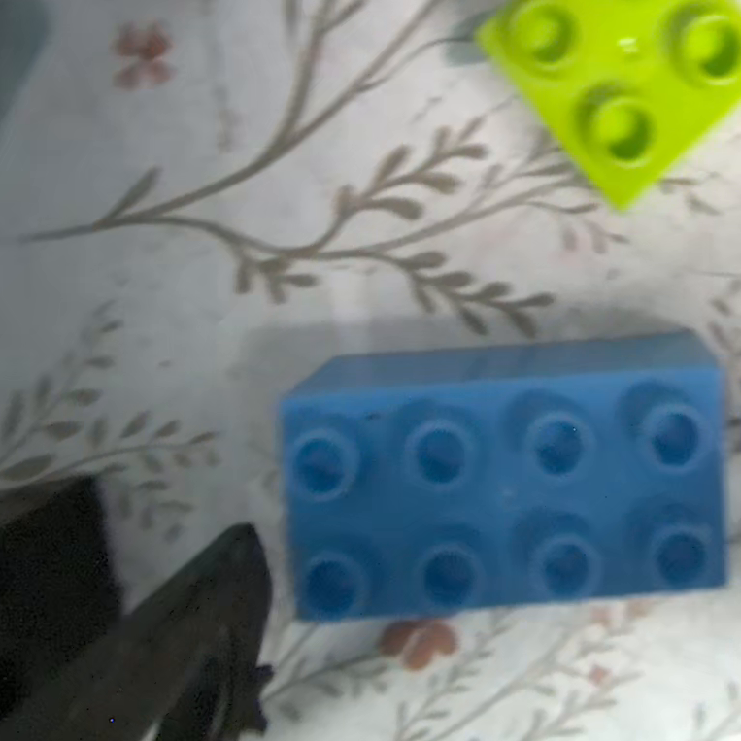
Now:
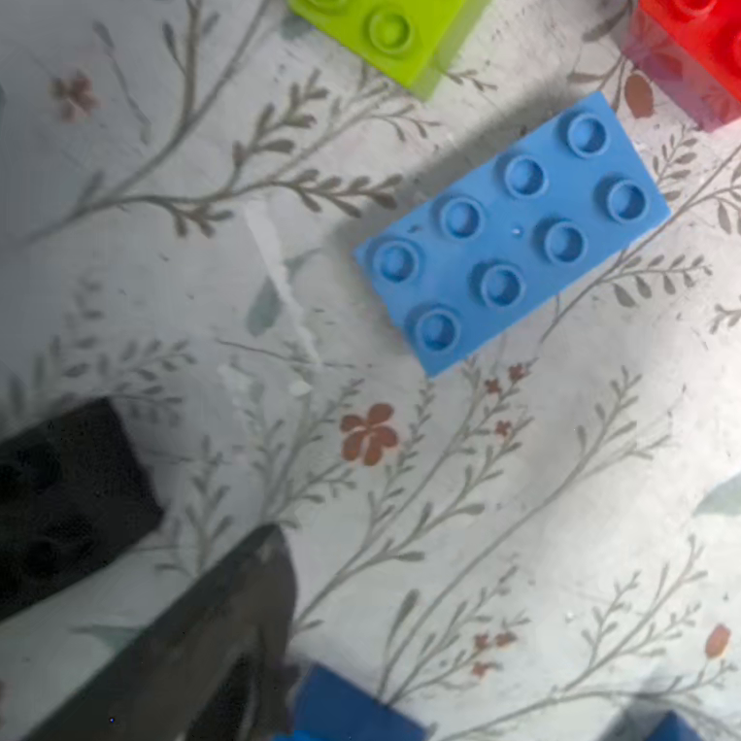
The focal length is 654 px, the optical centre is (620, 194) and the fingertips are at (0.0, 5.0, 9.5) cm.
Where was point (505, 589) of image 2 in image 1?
out of view
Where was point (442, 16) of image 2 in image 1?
[698, 125]
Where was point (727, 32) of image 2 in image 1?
out of view
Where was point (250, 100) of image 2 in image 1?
[378, 132]
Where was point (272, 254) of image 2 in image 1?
[355, 351]
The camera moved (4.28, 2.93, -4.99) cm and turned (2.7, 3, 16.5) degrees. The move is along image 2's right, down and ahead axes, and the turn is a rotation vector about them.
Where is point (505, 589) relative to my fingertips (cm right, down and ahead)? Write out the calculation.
Same point in image 1: out of view, so can't triangulate
Estimated depth ≈ 16.1 cm
Right of the camera ≈ -2.8 cm
Down from the camera ≈ 9.1 cm
Offset = (right, down, depth) - fingertips = (-2.8, 9.1, 16.1) - (0.0, 5.0, 9.5) = (-2.8, 4.1, 6.6) cm
Between the fingers? no
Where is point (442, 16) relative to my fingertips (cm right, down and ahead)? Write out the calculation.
Same point in image 1: (698, 125)
Lens distortion: small
With the camera's turn undone = (698, 125) rotated by (-2.7, -3, -16.5) degrees = (645, 142)
Shift in x = 645 - 442 = 203 px
Pixels from centre = 645 - 620 = 25 px
Depth = (focal length * move right - pixels from centre * move ahead) / shift = (654 * 4.28 - 25 * (-4.99)) / 203 = (2799.12 - (-124.75)) / 203 = 2923.87 / 203 = 14.4 cm
Right of the camera ≈ -3.9 cm
Down from the camera ≈ -3.7 cm
Offset = (right, down, depth) - fingertips = (-3.9, -3.7, 14.4) - (0.0, 5.0, 9.5) = (-3.9, -8.7, 4.9) cm
Between the fingers? no
